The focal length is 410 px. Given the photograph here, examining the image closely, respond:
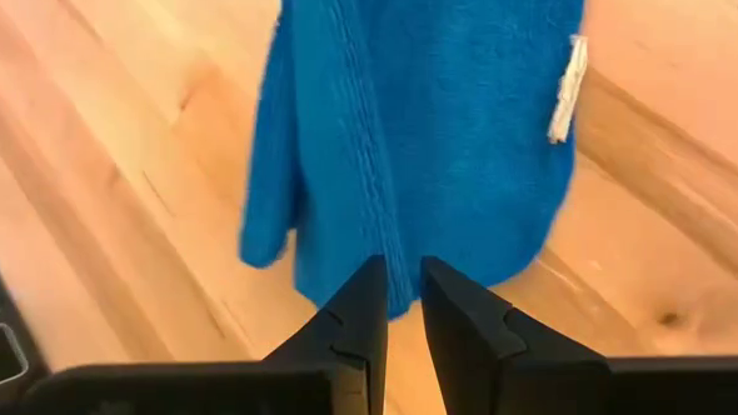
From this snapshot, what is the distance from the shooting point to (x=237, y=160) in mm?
204

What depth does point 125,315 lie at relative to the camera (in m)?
0.240

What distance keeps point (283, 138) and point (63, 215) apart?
0.217m

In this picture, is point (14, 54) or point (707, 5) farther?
point (14, 54)

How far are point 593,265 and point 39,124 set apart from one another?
0.339m

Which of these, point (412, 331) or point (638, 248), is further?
point (412, 331)

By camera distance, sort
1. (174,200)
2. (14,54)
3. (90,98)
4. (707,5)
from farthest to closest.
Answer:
(14,54) → (90,98) → (174,200) → (707,5)

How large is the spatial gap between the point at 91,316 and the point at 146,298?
5.3 centimetres

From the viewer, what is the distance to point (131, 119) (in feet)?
0.776

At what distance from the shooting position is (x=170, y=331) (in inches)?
8.87

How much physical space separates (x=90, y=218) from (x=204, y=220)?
0.313ft

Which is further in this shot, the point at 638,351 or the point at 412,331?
the point at 412,331

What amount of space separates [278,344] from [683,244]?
168 millimetres

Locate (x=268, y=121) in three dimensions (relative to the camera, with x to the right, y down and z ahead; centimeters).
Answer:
(-3.4, -2.9, 13.7)

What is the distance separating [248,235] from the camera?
0.137m

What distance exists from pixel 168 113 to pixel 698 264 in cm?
24.7

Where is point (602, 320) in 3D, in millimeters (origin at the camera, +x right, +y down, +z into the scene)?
(81, 39, 139)

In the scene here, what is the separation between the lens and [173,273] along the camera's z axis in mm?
224

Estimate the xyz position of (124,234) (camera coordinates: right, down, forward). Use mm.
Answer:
(-144, 16, 240)

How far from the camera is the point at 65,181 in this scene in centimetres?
26.4

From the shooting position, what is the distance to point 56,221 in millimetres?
268

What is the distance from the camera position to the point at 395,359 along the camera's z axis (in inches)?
6.70

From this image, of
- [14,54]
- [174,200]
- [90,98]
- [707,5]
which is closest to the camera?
[707,5]
